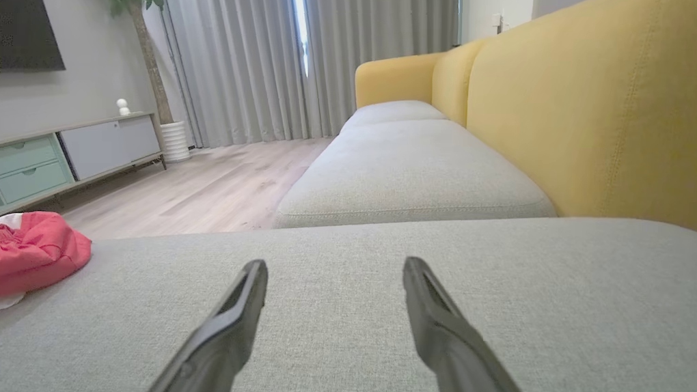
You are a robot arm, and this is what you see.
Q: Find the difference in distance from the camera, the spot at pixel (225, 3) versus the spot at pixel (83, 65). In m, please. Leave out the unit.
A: 0.94
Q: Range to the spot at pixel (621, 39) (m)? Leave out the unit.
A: 0.54
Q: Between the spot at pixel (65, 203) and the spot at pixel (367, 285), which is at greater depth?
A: spot at pixel (65, 203)
